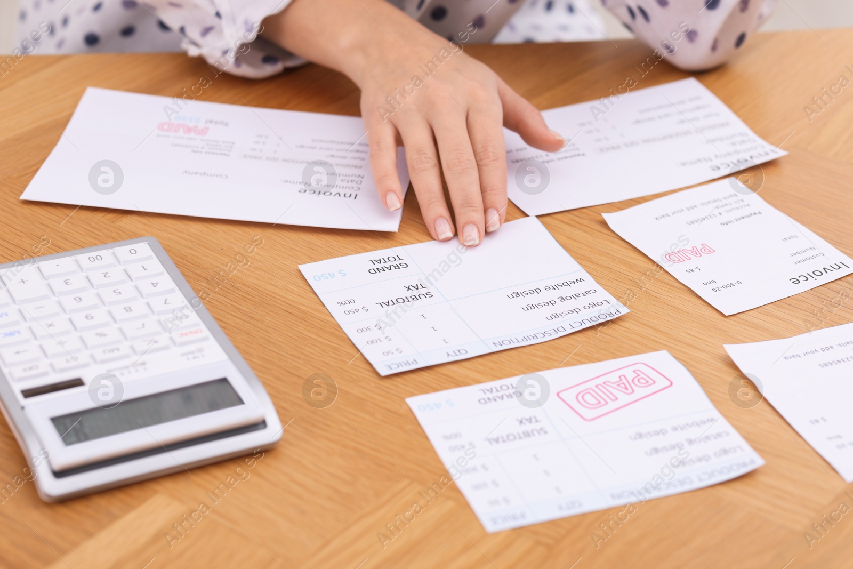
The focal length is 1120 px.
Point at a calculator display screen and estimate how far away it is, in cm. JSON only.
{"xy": [146, 410], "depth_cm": 50.6}
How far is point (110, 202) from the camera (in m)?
0.65
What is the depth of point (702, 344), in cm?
57.8
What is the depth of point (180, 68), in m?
0.80
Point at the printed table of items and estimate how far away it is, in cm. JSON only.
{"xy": [580, 439], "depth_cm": 51.9}
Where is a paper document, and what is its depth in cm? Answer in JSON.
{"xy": [215, 162], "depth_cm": 69.5}
